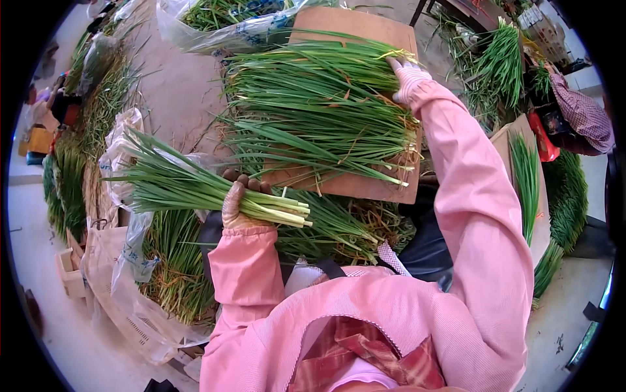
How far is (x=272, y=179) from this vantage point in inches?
16.33

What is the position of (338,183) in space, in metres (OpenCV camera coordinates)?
(0.048, -0.032, 0.412)

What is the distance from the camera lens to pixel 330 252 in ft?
1.773

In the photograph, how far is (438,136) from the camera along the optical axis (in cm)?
27.1

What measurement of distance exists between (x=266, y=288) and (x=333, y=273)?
0.141 meters

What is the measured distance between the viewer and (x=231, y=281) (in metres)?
0.275

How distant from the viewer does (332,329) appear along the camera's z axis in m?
0.227

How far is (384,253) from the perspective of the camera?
1.505 ft

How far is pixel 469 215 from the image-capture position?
20.2cm

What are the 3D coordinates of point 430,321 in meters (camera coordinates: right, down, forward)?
(0.113, 0.120, 0.145)

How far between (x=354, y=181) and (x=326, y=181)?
0.059 meters

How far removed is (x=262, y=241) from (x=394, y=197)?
0.949 ft

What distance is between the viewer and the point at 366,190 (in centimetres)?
41.5

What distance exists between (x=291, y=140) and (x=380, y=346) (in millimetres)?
370

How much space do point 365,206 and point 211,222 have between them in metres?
0.406

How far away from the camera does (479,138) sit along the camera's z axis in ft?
0.681

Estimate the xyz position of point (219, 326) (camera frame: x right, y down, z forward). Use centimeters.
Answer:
(-17.3, 23.0, 27.6)
